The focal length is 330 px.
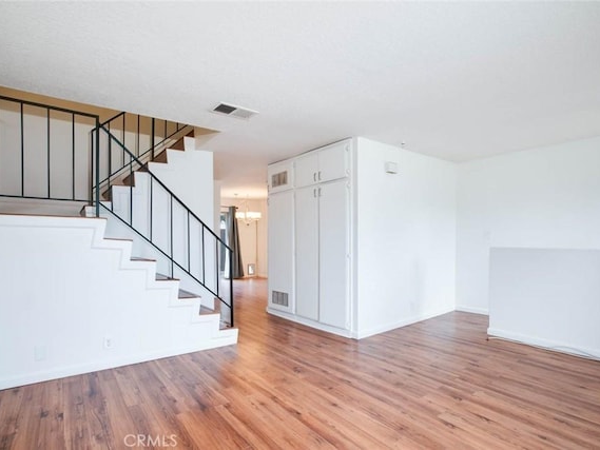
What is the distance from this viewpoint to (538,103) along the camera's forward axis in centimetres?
322

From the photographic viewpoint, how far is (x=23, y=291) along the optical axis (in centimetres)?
290

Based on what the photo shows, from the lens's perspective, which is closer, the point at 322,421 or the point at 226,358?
the point at 322,421

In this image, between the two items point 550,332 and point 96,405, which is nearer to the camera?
point 96,405

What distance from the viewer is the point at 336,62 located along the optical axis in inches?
95.2

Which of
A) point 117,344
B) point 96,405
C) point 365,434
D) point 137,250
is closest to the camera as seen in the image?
point 365,434

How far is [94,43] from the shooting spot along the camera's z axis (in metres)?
2.18

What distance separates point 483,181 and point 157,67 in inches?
202

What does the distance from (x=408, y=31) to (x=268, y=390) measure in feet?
9.27

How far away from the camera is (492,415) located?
7.81ft

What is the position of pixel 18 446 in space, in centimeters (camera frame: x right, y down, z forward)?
(-172, 135, 205)

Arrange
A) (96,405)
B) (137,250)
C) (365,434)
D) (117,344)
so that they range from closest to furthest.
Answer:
(365,434) → (96,405) → (117,344) → (137,250)

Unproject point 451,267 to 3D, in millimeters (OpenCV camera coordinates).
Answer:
(2622, 728, 5769)

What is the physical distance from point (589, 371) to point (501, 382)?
1.00 meters

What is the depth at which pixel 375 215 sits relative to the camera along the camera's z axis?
4.45m

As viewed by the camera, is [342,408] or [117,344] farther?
[117,344]

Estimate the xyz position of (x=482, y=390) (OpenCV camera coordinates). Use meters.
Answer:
(1.52, 1.38, 2.78)

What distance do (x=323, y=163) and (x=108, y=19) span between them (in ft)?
10.1

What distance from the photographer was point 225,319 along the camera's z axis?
4.90 m

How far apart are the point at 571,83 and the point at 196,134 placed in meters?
4.06

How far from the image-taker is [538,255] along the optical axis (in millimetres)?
3909

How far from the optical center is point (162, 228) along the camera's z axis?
450 centimetres

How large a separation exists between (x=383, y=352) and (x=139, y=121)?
4746 millimetres
